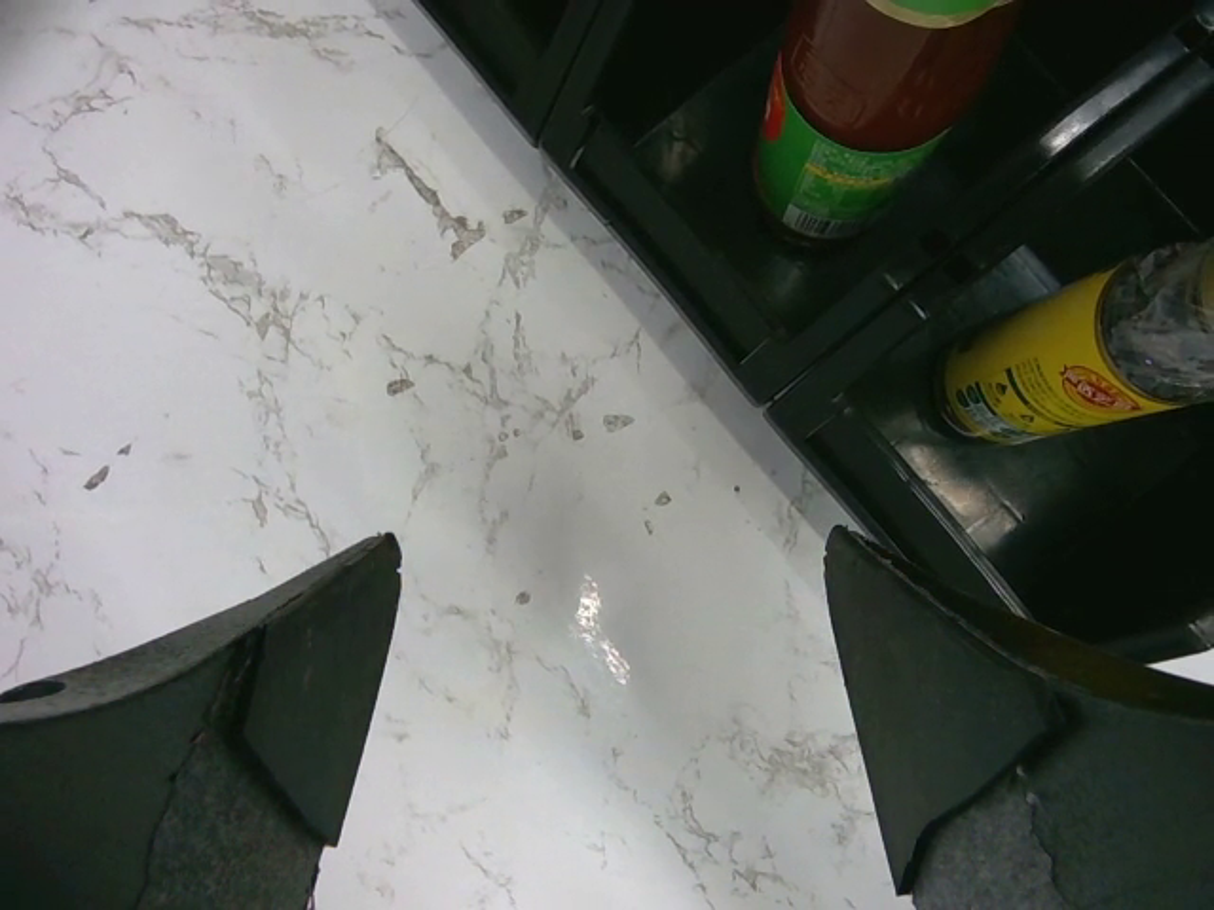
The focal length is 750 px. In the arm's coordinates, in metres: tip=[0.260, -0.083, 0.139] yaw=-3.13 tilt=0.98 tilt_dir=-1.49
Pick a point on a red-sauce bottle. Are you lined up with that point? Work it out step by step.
Red-sauce bottle: at (875, 76)
Going straight down, the gripper lands at: (649, 542)
Offset right in the picture ≈ 0.060 m
Offset up in the picture ≈ 0.107 m
Picture right, in the arm's axes = (cos(yaw), sin(yaw)) = (cos(-3.13), sin(-3.13)) = (-1.000, -0.012)
Picture up, in the arm's axes = (-sin(yaw), cos(yaw)) = (0.012, -1.000)
Move = offset right × picture right + offset up × picture up = 0.060 × (-1.000, -0.012) + 0.107 × (0.012, -1.000) = (-0.059, -0.108) m
Goal = tip + move = (0.260, -0.083) + (-0.059, -0.108) = (0.201, -0.191) m
Length of the move = √((-0.059)² + (-0.108)²) = 0.123 m
Lined up (within 0.02 m)? 0.123 ≥ 0.02, so no
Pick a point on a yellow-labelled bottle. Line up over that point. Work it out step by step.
Yellow-labelled bottle: at (1114, 349)
Going straight down, the gripper lands at: (649, 542)
Offset right in the picture ≈ 0.111 m
Offset up in the picture ≈ 0.043 m
Picture right, in the arm's axes = (cos(yaw), sin(yaw)) = (cos(-3.13), sin(-3.13)) = (-1.000, -0.012)
Picture up, in the arm's axes = (-sin(yaw), cos(yaw)) = (0.012, -1.000)
Move = offset right × picture right + offset up × picture up = 0.111 × (-1.000, -0.012) + 0.043 × (0.012, -1.000) = (-0.110, -0.044) m
Goal = tip + move = (0.260, -0.083) + (-0.110, -0.044) = (0.150, -0.127) m
Length of the move = √((-0.110)² + (-0.044)²) = 0.118 m
Lined up already (within 0.02 m)? 0.118 ≥ 0.02, so no
